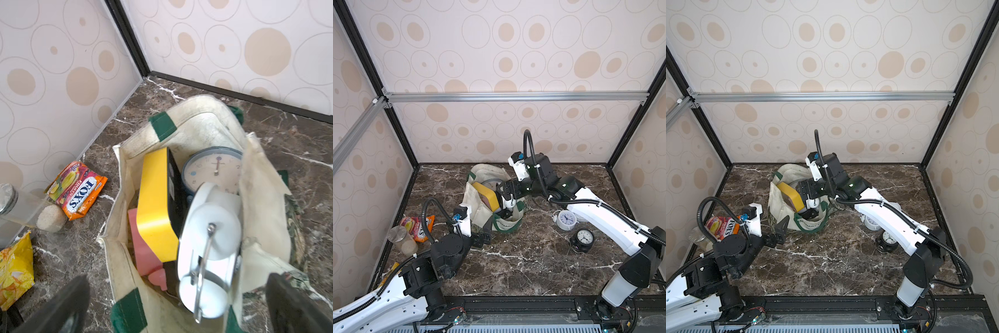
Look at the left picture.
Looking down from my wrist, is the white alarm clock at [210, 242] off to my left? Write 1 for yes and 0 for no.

0

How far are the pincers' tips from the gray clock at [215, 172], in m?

Distance is 0.211m.

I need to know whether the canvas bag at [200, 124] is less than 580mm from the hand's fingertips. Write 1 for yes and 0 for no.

1

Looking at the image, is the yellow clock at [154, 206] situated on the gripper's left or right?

Left, that's it.

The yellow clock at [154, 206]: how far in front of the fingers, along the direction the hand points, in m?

Roughly 0.137m.

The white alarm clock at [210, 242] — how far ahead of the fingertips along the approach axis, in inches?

It's 2.4in.

